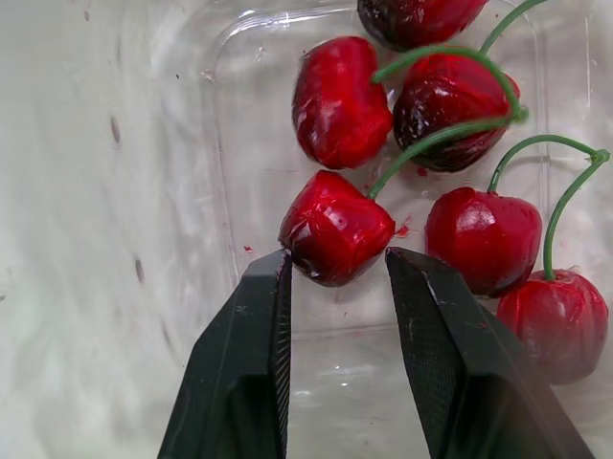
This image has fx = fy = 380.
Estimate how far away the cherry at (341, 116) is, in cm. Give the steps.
Physical size ≈ 3.0 cm
Edges: (323, 44), (354, 167)
Apparent size = sqrt((354 - 323)^2 + (167 - 44)^2) = 127 px
Depth = focal length * physical size / apparent size = 380 * 3.0 / 127 = 9.0 cm
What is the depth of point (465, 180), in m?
0.109
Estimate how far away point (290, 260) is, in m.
0.095
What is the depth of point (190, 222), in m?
0.115
